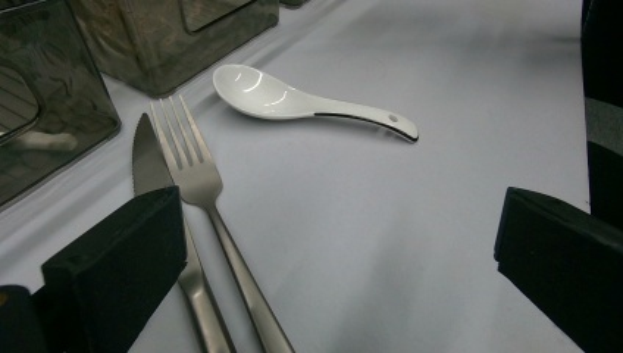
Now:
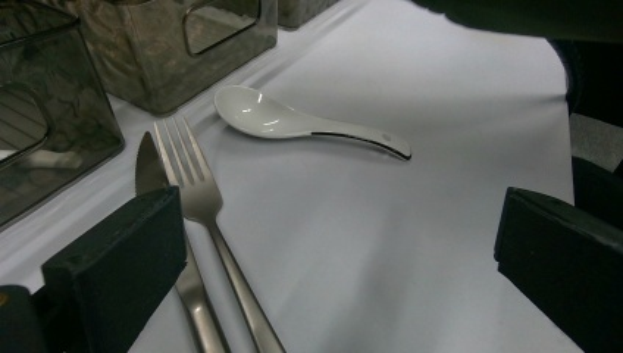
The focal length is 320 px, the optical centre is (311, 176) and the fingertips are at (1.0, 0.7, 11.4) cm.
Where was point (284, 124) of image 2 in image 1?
[286, 105]
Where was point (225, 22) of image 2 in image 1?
[225, 0]
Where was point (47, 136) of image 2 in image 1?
[38, 116]
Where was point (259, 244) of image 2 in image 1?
[260, 229]
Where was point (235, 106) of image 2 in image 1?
[236, 86]
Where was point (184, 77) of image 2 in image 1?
[182, 56]
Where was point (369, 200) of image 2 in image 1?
[374, 184]
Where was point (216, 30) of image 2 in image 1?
[216, 8]
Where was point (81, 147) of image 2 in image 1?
[76, 129]
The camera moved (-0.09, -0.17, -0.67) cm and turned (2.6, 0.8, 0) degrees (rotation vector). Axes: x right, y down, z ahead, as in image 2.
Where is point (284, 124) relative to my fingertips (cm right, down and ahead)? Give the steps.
Same point in image 1: (286, 105)
Lens distortion: small
With the camera's turn undone = (286, 105) rotated by (-2.6, -0.8, 0) degrees = (282, 120)
Disparity in y = 120 − 124 = -4 px, too small to triangulate
Depth ≈ 22.5 cm
Right of the camera = (x − centre x) × depth ÷ focal length = (284 − 311) × 22.5 ÷ 320 = -1.9 cm
Down from the camera = (y − centre y) × depth ÷ focal length = (124 − 176) × 22.5 ÷ 320 = -3.7 cm
Offset = (right, down, depth) − fingertips = (-1.9, -3.7, 22.5) − (1.0, 0.7, 11.4) = (-2.9, -4.4, 11.1) cm
Between the fingers? no
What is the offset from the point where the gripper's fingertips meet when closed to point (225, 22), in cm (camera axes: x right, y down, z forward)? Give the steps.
Same point in image 1: (225, 0)
Lens distortion: small
With the camera's turn undone = (225, 0) rotated by (-2.6, -0.8, 0) degrees = (222, 18)
Disparity in y = 18 − 22 = -4 px, too small to triangulate
Depth ≈ 24.7 cm
Right of the camera = (x − centre x) × depth ÷ focal length = (225 − 311) × 24.7 ÷ 320 = -6.6 cm
Down from the camera = (y − centre y) × depth ÷ focal length = (22 − 176) × 24.7 ÷ 320 = -11.9 cm
Offset = (right, down, depth) − fingertips = (-6.6, -11.9, 24.7) − (1.0, 0.7, 11.4) = (-7.6, -12.6, 13.3) cm
Between the fingers? no
